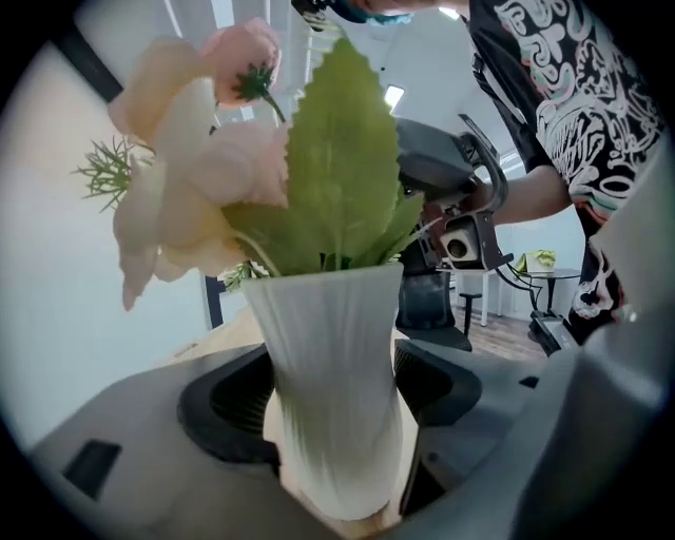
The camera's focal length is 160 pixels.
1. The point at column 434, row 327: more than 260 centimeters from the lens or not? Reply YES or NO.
NO
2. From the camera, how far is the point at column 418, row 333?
114.1 centimeters
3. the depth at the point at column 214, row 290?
108.9 centimeters
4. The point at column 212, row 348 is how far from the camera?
44.7 centimeters
